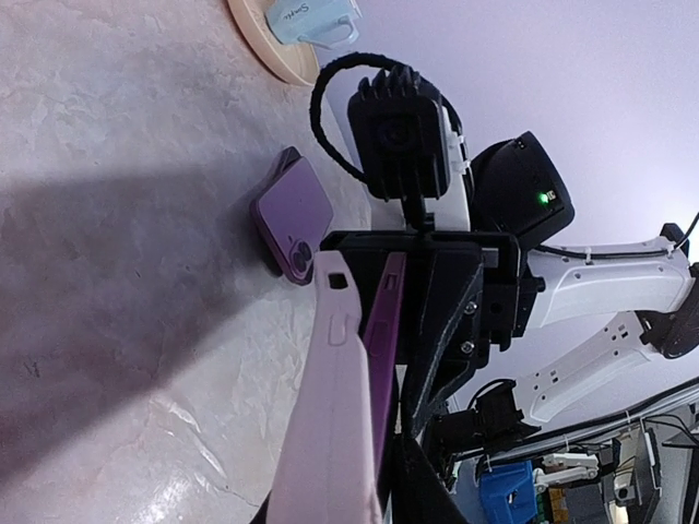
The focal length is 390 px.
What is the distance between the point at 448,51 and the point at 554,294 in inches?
20.18

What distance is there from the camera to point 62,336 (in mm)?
122

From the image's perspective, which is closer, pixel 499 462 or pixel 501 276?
pixel 501 276

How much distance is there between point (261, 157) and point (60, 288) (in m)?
0.229

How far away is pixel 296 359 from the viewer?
0.917 ft

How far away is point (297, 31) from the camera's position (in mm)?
429

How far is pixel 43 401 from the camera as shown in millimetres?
104

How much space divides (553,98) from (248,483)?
68.9 centimetres

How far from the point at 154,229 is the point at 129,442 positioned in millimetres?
111

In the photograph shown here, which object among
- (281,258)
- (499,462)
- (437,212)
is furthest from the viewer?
(499,462)

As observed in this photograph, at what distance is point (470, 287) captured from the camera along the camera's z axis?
0.501ft

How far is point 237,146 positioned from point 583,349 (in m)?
0.484

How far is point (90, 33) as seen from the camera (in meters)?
0.166

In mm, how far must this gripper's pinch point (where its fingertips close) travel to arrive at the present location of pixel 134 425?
107

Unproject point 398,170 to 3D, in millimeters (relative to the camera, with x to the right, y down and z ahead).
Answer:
(19, -37, 152)

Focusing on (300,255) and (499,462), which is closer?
(300,255)

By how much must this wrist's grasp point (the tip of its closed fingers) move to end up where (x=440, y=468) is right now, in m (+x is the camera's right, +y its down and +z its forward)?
(0.120, 0.228, 0.366)

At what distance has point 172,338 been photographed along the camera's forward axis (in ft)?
0.586

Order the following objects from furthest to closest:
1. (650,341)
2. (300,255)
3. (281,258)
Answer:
(650,341)
(300,255)
(281,258)

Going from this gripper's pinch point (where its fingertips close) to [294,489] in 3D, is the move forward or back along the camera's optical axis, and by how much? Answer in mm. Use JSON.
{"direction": "back", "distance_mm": 39}

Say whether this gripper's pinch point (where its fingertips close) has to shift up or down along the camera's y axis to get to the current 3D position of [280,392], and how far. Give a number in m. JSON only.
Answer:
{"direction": "down", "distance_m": 0.036}

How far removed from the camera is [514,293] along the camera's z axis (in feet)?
0.575

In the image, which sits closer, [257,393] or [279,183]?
[257,393]

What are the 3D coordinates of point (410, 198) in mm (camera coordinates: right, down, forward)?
(27, -29, 169)

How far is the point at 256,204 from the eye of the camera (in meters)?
0.262

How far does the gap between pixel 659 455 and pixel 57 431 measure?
2.847ft

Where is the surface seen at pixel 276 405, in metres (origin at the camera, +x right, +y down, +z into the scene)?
(-0.048, 0.094, 0.238)
